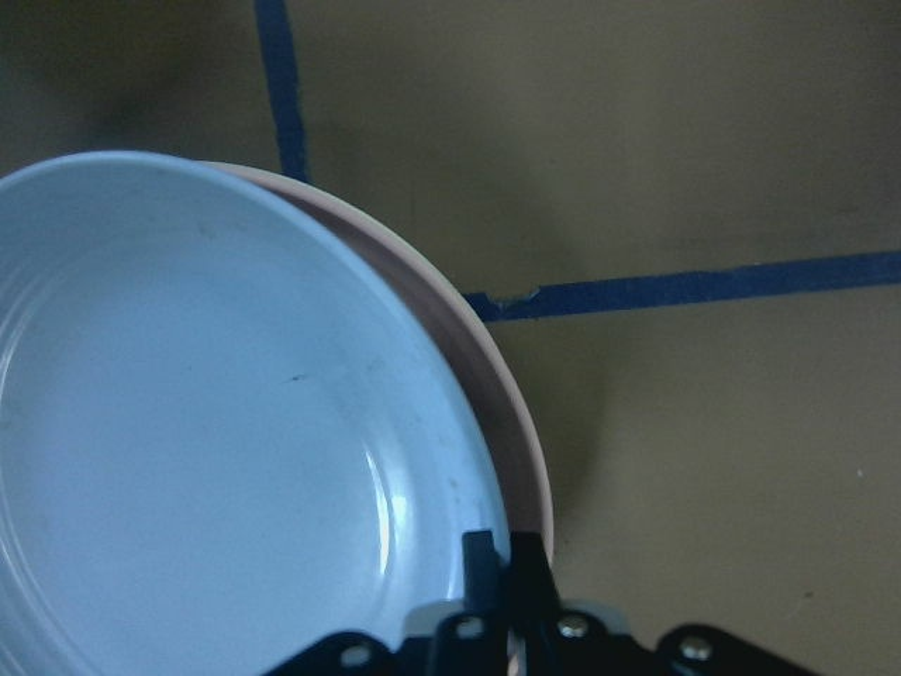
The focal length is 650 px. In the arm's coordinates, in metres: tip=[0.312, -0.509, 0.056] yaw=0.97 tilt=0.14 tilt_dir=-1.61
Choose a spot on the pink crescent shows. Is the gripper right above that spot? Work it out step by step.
Pink crescent shows: at (497, 382)
Spot straight below the gripper: (507, 501)
Offset right in the image ~ -0.002 m
Offset up in the image ~ 0.037 m
Image right, in the arm's axes = (cos(yaw), sin(yaw)) = (cos(0.97), sin(0.97)) = (0.565, 0.825)
Image up, in the arm's axes = (-sin(yaw), cos(yaw)) = (-0.825, 0.565)
Move = offset right * image right + offset up * image up = -0.002 * (0.565, 0.825) + 0.037 * (-0.825, 0.565) = (-0.032, 0.019) m
New position = tip + move = (0.312, -0.509) + (-0.032, 0.019) = (0.280, -0.490) m
Length of the move = sqrt((-0.032)**2 + 0.019**2) = 0.037 m
Lined up (within 0.02 m)? 0.037 >= 0.02, so no
